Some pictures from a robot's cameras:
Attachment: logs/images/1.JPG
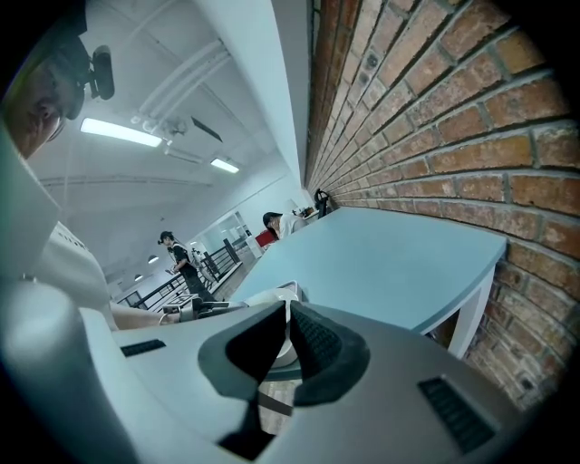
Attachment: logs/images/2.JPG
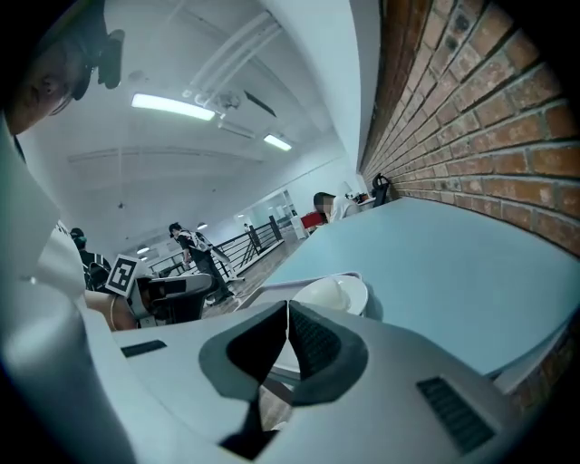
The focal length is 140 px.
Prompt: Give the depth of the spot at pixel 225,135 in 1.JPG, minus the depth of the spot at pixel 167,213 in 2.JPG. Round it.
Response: -4 ft

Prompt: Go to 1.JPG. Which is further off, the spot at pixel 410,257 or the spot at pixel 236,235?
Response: the spot at pixel 236,235

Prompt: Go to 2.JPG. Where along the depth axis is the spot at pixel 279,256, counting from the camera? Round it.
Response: 13 ft

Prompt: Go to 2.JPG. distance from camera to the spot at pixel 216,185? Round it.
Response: 16 ft

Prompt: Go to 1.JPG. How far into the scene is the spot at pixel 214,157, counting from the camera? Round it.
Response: 9 ft

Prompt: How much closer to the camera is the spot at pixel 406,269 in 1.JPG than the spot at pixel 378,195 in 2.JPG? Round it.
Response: 4 ft

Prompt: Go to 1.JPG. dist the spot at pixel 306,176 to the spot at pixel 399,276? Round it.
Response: 9 ft

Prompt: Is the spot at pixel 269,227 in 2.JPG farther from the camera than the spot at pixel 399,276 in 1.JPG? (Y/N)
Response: Y

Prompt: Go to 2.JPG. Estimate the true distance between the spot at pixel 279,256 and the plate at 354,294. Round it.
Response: 13 ft

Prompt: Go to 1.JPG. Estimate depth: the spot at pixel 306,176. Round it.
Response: 9 ft

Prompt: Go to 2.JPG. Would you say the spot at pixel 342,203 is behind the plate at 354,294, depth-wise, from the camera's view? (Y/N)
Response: Y

